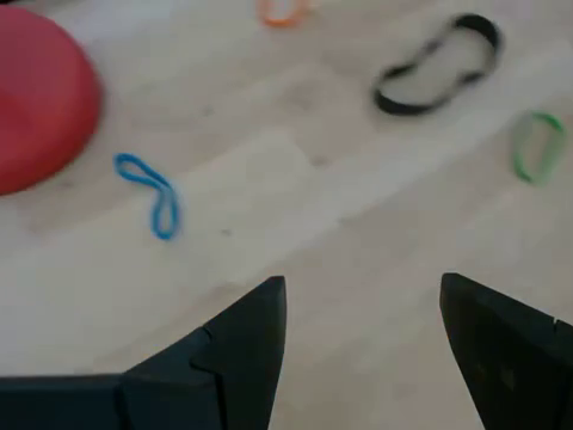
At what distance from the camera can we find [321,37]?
34.3 cm

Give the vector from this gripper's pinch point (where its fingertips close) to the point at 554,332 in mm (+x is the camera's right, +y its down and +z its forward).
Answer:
(27, 1, -43)

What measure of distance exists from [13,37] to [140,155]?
4.76 inches

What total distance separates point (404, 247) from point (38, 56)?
29.8 centimetres

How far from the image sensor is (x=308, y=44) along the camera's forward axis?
339 millimetres

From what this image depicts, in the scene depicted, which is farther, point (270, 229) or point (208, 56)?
point (208, 56)

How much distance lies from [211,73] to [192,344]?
0.295 meters

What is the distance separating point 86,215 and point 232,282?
11.2cm

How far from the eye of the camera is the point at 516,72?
340 mm

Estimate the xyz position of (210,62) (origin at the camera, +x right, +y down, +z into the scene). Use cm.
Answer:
(-6.2, -12.6, 32.9)

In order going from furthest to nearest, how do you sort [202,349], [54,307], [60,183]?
[60,183]
[54,307]
[202,349]

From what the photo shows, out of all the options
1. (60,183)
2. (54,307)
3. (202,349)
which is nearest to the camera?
(202,349)

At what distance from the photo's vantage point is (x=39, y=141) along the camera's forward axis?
0.898ft

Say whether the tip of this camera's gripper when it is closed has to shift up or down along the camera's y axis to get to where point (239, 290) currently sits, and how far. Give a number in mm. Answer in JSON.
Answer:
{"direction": "down", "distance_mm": 32}

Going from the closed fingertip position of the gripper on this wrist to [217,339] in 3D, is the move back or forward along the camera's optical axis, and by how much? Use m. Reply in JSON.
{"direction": "back", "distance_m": 0.038}

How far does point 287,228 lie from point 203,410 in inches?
9.08

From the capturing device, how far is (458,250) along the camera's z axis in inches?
11.10

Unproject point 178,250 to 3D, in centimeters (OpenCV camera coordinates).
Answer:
(-7.4, 2.4, 27.6)

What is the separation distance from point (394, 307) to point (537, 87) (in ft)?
0.822

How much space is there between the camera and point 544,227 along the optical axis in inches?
11.43

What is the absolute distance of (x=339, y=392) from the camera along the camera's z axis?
0.248 meters

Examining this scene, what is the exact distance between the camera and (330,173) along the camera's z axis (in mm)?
299

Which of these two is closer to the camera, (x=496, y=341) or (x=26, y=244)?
(x=496, y=341)

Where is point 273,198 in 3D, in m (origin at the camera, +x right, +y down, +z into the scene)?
(-0.009, -0.012, 0.291)

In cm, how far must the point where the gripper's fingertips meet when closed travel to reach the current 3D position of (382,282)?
17.4

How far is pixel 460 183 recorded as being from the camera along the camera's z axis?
30.0cm
